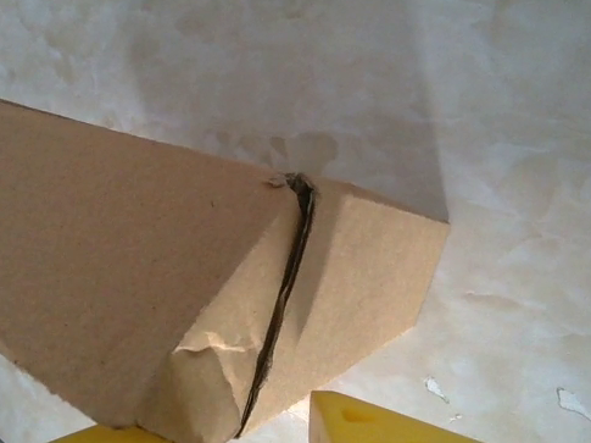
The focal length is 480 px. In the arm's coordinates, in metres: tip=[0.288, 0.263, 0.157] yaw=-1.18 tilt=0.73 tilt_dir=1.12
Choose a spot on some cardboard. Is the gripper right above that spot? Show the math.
Cardboard: pixel (116, 261)
Going straight down, the gripper lands at: (261, 414)
Offset right in the image ≈ -0.021 m
Offset up in the image ≈ 0.029 m
Image right, in the arm's axes = (cos(yaw), sin(yaw)) = (cos(-1.18), sin(-1.18)) = (0.381, -0.925)
Image up, in the arm's axes = (-sin(yaw), cos(yaw)) = (0.925, 0.381)
Move = offset right * image right + offset up * image up = -0.021 * (0.381, -0.925) + 0.029 * (0.925, 0.381) = (0.019, 0.030) m
New position = tip + move = (0.288, 0.263) + (0.019, 0.030) = (0.307, 0.293) m
Distance to move = sqrt(0.019^2 + 0.030^2) = 0.036 m
Lined up (within 0.02 m)? 0.036 >= 0.02, so no
